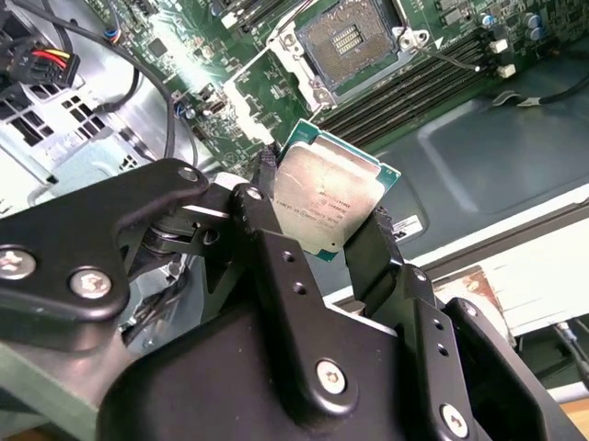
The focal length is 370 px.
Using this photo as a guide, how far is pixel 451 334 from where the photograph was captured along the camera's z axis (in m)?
0.094

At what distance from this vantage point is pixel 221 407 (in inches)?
2.21

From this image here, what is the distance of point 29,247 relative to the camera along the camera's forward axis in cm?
6.1

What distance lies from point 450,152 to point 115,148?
0.228 meters

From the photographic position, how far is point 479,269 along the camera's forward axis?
411 millimetres

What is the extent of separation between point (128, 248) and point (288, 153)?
0.069 metres

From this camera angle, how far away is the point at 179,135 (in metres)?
0.324

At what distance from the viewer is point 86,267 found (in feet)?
0.208

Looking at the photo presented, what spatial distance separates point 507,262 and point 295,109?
31.2 centimetres

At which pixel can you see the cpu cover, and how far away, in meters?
(293, 43), 0.261 meters

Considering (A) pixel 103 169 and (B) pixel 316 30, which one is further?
(B) pixel 316 30

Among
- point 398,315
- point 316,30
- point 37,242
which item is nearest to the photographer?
point 37,242

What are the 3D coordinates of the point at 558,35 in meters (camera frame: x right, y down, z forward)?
(0.189, -0.131, 0.258)

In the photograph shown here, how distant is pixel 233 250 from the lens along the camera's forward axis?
11.1 cm

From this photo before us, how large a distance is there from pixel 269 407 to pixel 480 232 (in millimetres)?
155

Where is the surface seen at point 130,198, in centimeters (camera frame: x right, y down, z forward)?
(-3.8, -0.5, 8.5)

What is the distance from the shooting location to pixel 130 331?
28.2 cm

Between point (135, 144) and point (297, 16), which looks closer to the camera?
point (297, 16)
